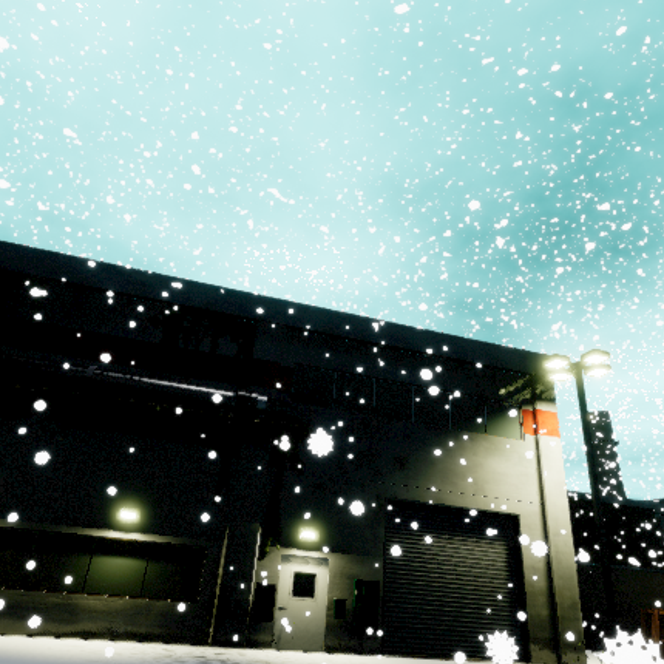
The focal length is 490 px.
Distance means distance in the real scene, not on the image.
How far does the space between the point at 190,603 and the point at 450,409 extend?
35.3ft

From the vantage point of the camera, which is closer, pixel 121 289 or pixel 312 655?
pixel 312 655

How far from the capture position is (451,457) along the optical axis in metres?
17.3

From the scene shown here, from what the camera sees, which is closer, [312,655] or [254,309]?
[312,655]

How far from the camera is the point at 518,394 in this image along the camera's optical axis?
19.3 meters

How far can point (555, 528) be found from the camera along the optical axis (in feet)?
55.9

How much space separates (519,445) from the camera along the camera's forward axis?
60.2 ft

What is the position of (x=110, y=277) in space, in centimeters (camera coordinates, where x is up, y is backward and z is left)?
(174, -1646, 736)

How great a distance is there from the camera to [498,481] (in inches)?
687

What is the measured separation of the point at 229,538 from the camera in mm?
13999

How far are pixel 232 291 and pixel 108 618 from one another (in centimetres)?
1055

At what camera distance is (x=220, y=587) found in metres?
13.4

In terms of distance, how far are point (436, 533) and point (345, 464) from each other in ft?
12.8

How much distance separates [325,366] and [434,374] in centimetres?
430

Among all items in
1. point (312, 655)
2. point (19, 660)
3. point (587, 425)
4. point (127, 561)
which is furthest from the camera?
point (587, 425)

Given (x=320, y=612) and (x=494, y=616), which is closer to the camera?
(x=320, y=612)

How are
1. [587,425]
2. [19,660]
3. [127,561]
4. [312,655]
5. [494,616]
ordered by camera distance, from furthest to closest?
[587,425], [494,616], [127,561], [312,655], [19,660]

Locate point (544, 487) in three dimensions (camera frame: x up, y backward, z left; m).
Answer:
(-5.69, -17.65, -7.68)

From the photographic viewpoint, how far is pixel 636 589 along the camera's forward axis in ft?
79.9

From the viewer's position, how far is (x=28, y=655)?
8930 mm

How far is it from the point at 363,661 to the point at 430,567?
182 inches

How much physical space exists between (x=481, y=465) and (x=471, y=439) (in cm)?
97

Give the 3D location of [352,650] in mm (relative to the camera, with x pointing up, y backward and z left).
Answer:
(-9307, -13776, -610)
